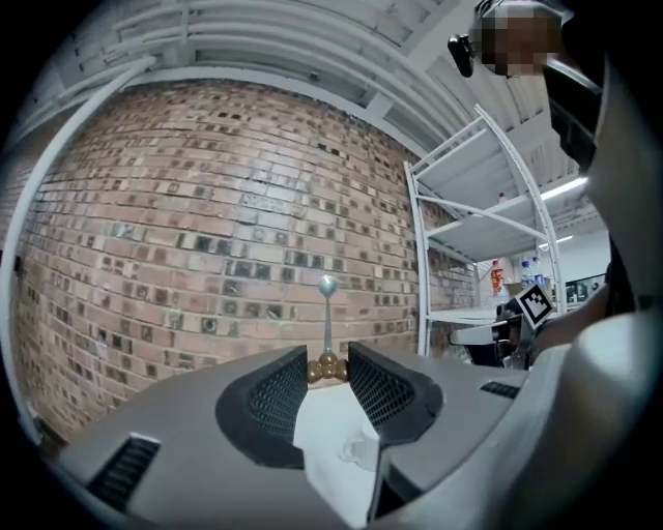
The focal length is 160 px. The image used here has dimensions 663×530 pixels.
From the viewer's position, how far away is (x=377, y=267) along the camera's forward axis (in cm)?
67.8

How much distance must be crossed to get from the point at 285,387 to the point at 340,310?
49.7cm

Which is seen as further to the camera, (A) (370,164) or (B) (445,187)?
(B) (445,187)

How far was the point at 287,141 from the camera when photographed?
0.620 metres

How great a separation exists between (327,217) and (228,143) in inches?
21.77

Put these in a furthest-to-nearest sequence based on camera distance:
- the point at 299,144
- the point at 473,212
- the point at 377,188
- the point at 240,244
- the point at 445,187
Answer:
the point at 445,187 > the point at 377,188 > the point at 299,144 > the point at 473,212 > the point at 240,244

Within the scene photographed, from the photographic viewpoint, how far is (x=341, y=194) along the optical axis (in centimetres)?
67.9

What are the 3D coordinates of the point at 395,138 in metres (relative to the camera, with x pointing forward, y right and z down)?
(1.071, 0.538, -1.068)

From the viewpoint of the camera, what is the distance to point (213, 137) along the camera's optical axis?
473mm

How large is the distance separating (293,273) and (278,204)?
0.870 ft

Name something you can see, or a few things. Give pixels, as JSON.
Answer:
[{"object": "thin silver metal spoon", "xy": [327, 324]}]

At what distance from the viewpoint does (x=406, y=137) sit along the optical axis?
119.0 centimetres

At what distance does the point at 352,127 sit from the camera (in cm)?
85.7

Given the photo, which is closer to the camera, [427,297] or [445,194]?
[427,297]

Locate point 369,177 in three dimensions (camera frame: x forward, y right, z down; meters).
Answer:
(0.792, 0.206, -0.476)

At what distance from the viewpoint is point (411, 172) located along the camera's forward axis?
899mm

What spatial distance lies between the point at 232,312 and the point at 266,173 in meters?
0.526

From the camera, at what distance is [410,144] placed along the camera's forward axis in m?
1.177
